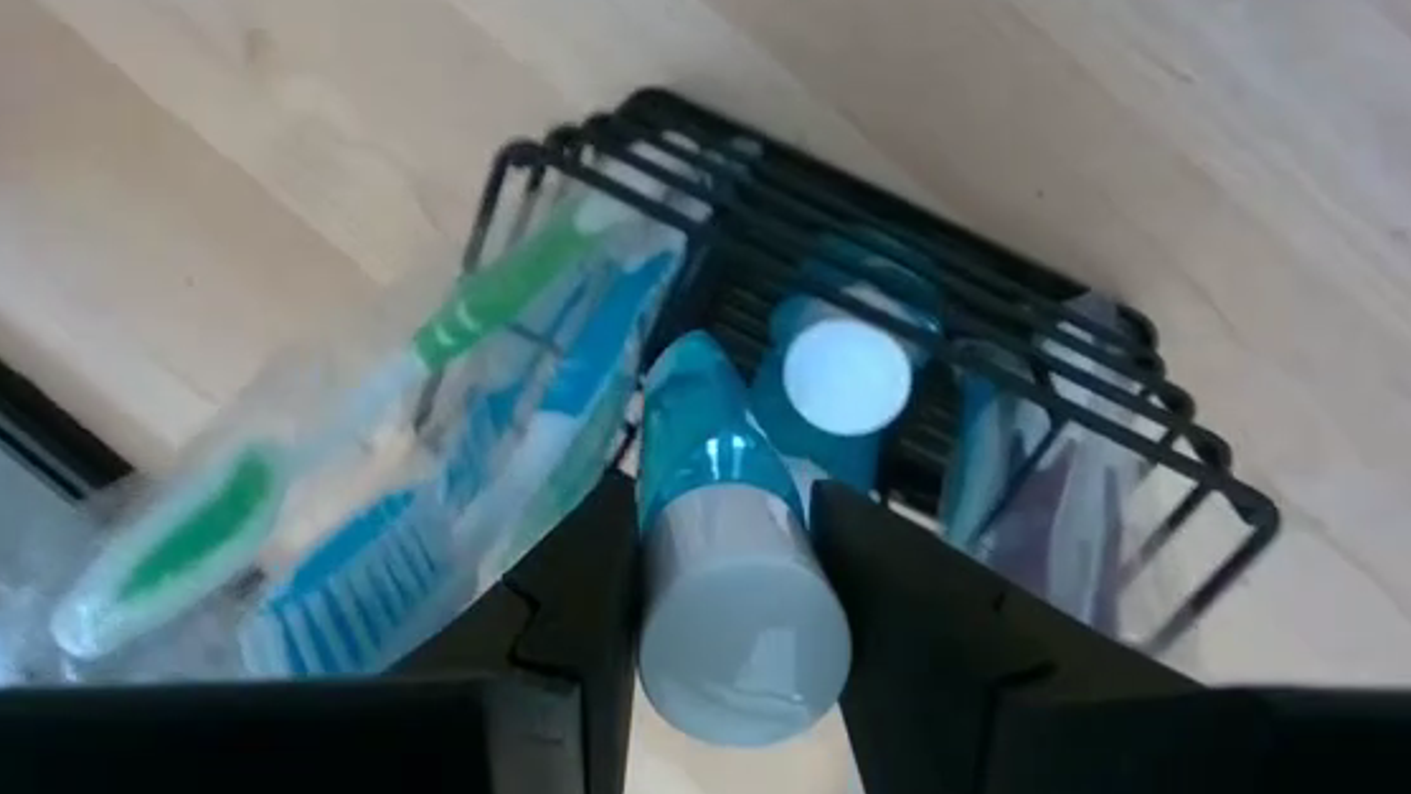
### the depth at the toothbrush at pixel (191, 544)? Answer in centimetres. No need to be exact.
around 10 centimetres

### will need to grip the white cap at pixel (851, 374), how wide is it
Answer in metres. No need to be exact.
around 0.02 metres

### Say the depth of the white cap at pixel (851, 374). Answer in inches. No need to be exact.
around 6 inches

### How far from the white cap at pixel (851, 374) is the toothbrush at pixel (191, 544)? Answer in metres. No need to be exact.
around 0.10 metres

